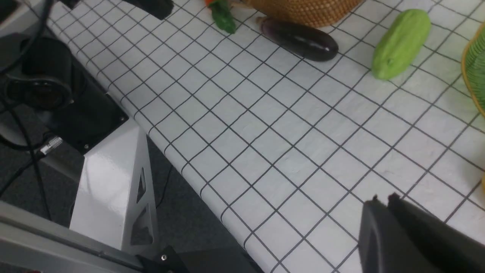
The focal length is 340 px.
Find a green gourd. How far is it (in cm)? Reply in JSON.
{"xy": [403, 40], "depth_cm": 45.2}
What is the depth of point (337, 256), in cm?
38.2
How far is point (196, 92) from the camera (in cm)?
55.2
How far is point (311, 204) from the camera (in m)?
0.42
